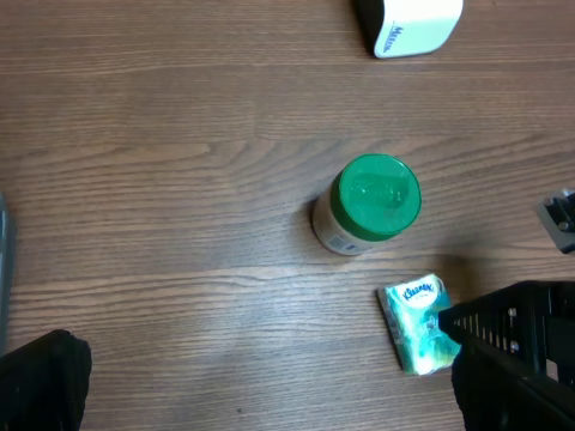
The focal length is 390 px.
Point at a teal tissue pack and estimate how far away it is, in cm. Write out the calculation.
Pixel: (413, 299)
Edges: (408, 282), (437, 369)
Span in pixels = sqrt((437 - 408)**2 + (369 - 282)**2) = 92 px
True span ~ 7.4 cm
Depth = focal length * true span / span in pixels = 390 * 7.4 / 92 = 31.4 cm
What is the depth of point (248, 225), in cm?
35.8
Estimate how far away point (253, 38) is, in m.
0.416
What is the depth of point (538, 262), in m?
0.386
